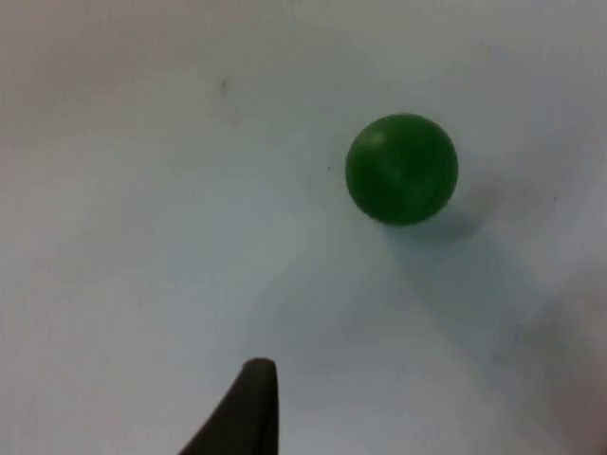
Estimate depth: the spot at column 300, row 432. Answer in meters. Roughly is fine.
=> 0.22 m
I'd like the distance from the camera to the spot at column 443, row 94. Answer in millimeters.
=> 262 mm
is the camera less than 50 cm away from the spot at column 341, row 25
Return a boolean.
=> true
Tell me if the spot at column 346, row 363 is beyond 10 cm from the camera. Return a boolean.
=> true
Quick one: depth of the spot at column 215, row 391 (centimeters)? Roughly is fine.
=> 23 cm
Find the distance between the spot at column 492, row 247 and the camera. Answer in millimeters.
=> 245 mm
